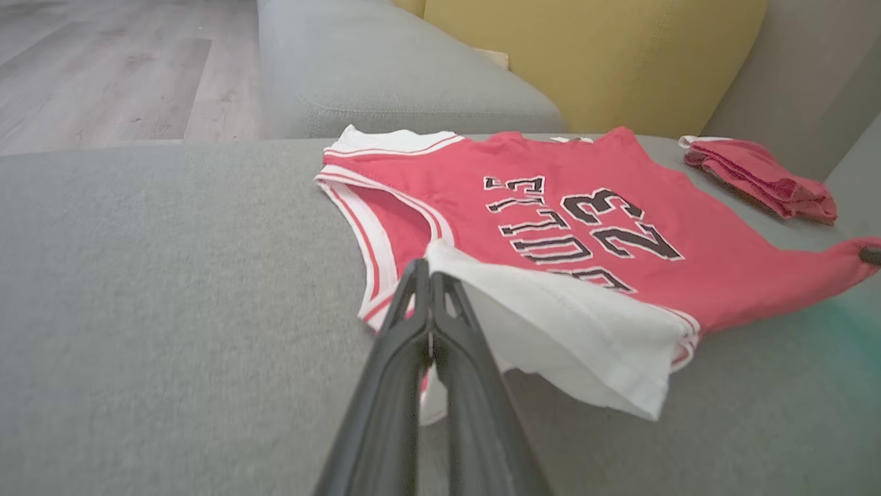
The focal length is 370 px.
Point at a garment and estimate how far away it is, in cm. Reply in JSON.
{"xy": [609, 264], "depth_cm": 28.4}
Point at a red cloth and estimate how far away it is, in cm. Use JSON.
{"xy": [738, 160], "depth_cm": 44.5}
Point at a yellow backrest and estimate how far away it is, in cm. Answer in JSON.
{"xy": [623, 23], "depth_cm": 68.9}
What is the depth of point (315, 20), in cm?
93.8
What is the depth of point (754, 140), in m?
0.77
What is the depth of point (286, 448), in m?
0.16
